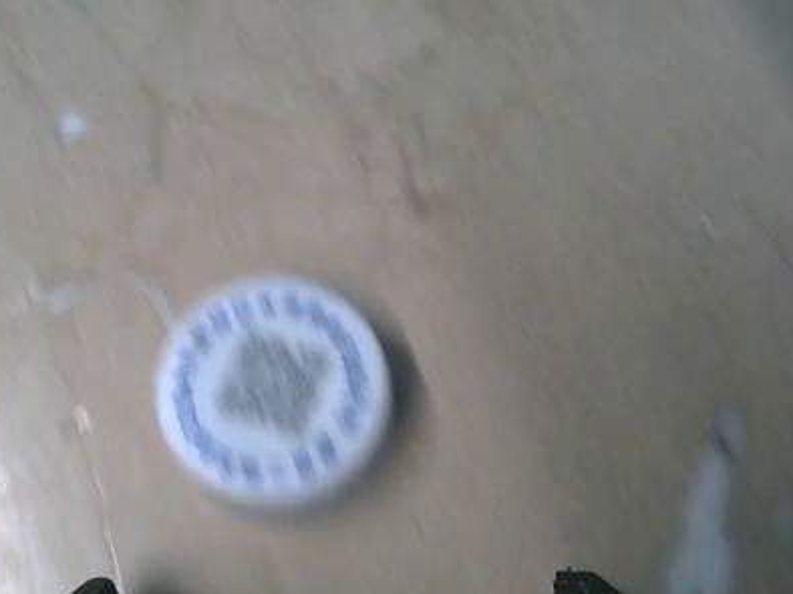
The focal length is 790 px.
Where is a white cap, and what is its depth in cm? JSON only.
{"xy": [272, 395], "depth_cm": 10.1}
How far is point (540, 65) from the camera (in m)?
0.125
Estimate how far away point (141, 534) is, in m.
0.103
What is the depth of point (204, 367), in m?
0.102
